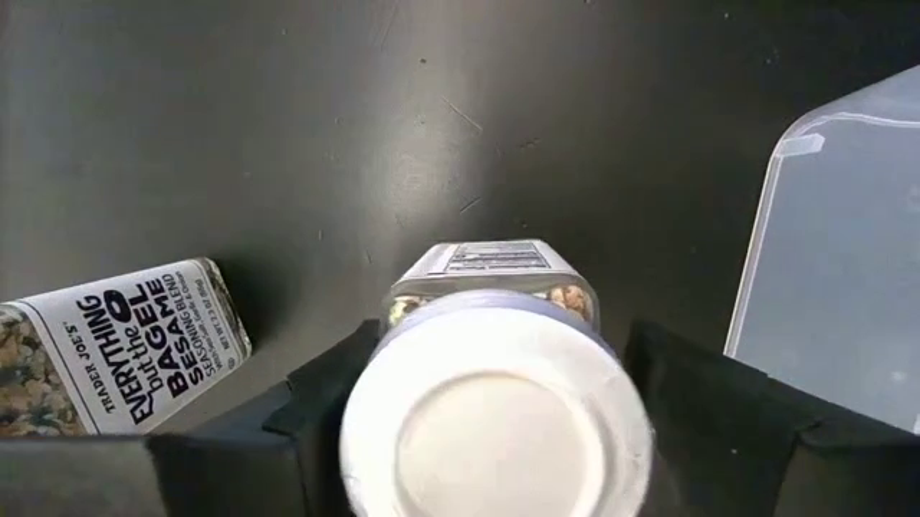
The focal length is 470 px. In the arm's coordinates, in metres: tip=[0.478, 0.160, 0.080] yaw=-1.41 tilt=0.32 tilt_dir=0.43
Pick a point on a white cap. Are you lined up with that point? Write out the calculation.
White cap: pixel (377, 430)
Going straight down, the gripper lands at: (507, 345)
Offset right in the picture ≈ -0.019 m
Offset up in the picture ≈ -0.003 m
Picture right, in the arm's axes = (cos(yaw), sin(yaw)) = (cos(-1.41), sin(-1.41)) = (0.160, -0.987)
Picture up, in the arm's axes = (-sin(yaw), cos(yaw)) = (0.987, 0.160)
Move = offset right · picture right + offset up · picture up = -0.019 · (0.160, -0.987) + (-0.003) · (0.987, 0.160) = (-0.006, 0.018) m
Target = tip + move = (0.478, 0.160) + (-0.006, 0.018) = (0.472, 0.178) m
Length of the move = √((-0.006)² + 0.018²) = 0.019 m
Lined up (within 0.02 m)? 0.019 < 0.02, so yes
